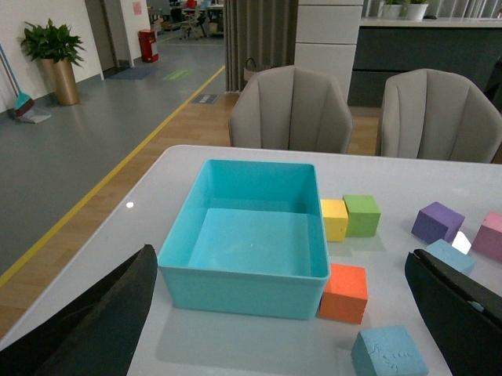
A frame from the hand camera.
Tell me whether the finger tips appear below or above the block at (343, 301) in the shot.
above
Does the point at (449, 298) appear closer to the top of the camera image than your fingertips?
no
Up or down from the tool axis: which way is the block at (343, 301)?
down
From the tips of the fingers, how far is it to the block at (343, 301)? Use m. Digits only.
0.381
